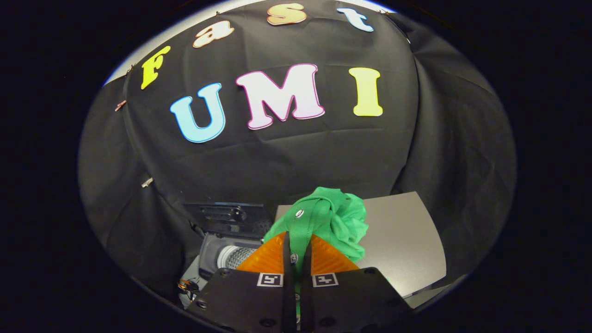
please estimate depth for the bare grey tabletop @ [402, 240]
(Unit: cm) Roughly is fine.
22 cm.

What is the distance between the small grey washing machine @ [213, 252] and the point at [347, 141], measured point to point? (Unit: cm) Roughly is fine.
91 cm.

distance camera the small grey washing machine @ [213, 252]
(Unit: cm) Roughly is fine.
54 cm.

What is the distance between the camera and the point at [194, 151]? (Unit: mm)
696 mm.

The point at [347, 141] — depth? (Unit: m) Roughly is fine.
0.73 m.

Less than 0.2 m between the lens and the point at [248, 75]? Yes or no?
No.

